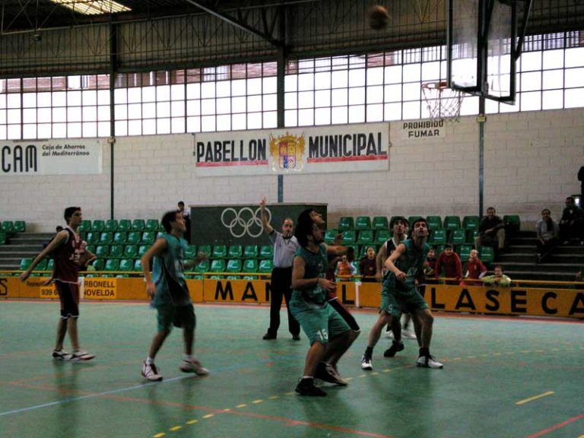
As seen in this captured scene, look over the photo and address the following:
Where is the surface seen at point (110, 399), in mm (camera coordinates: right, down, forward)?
(-1845, 1837, 8039)

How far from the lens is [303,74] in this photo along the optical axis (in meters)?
27.7

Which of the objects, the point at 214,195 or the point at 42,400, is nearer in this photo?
the point at 42,400

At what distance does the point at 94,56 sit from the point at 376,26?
1498cm

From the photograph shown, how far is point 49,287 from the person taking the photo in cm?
2348

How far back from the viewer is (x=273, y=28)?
2766 centimetres

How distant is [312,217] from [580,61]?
18.3m

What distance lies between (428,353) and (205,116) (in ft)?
66.9

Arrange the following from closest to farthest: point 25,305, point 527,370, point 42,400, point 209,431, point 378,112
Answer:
1. point 209,431
2. point 42,400
3. point 527,370
4. point 25,305
5. point 378,112

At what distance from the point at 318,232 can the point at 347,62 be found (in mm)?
19848

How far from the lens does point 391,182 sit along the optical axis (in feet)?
86.3

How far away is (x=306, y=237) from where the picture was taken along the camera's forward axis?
26.8ft

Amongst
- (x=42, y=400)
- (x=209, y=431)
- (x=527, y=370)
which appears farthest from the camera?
(x=527, y=370)

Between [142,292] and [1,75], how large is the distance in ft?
45.1

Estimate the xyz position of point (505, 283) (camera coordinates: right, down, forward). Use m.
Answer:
(4.82, 1.45, 17.88)

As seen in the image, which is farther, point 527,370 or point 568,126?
point 568,126

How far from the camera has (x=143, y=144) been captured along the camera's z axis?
1160 inches

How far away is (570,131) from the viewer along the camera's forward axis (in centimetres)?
2370

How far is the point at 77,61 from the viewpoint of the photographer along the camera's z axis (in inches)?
1202

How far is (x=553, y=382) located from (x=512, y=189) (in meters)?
16.1

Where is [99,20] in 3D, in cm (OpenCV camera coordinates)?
(-725, -745, 2973)

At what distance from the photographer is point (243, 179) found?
2825cm

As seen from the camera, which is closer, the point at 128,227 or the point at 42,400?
the point at 42,400
